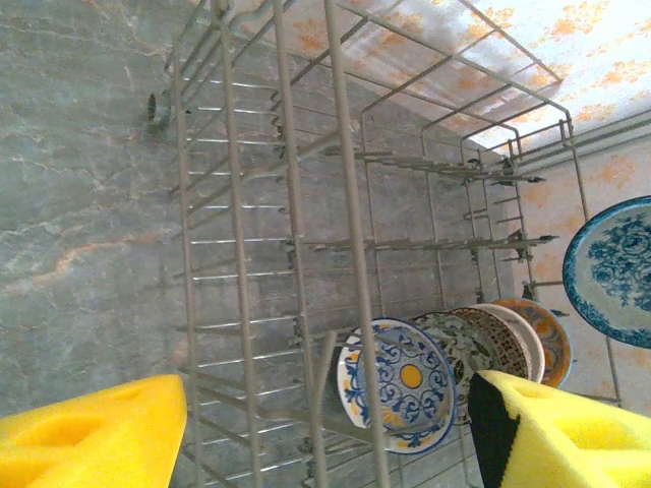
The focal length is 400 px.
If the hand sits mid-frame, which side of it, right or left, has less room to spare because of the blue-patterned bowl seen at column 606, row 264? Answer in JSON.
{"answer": "right"}
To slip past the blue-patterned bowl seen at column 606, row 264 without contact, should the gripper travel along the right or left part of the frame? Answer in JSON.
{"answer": "left"}
